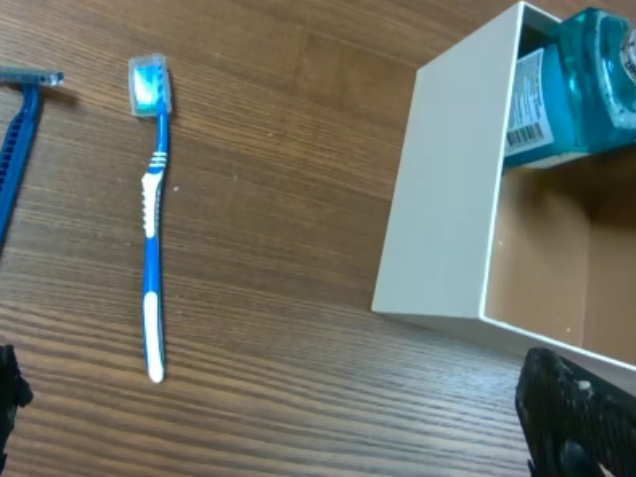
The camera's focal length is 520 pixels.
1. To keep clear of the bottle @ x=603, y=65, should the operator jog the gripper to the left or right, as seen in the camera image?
left
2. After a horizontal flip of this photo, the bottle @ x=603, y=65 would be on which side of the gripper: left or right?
left
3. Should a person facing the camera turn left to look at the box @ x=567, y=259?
yes
